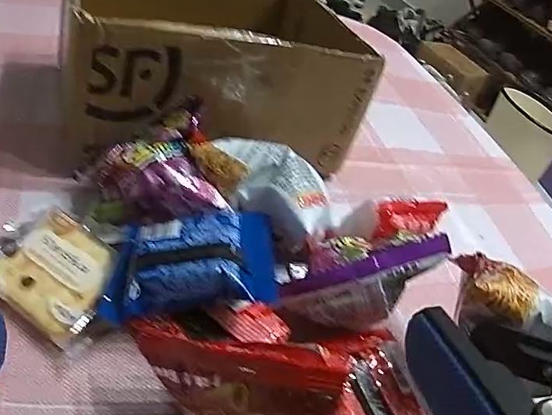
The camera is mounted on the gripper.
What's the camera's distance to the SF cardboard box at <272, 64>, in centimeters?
33.4 centimeters.
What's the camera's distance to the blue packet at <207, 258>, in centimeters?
24.6 centimeters.
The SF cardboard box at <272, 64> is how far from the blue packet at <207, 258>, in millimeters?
157 millimeters.
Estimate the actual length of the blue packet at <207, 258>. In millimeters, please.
91 millimeters.
